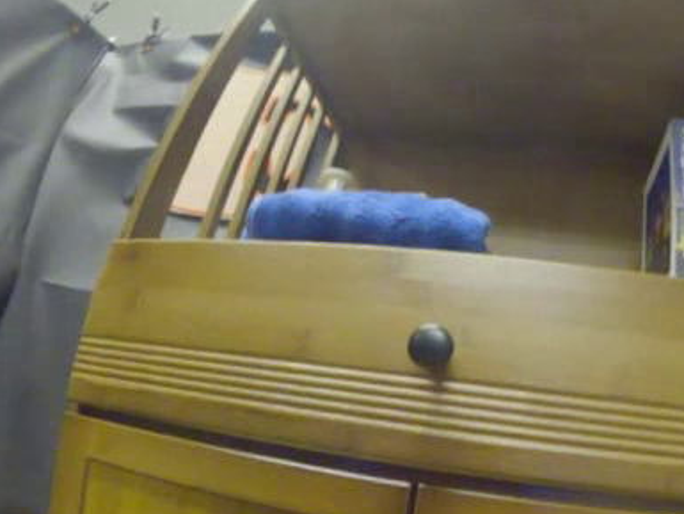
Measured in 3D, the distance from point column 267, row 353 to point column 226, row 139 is 0.664 m.
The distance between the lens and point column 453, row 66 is 0.733 m.
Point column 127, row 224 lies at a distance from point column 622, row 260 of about 0.585 m.
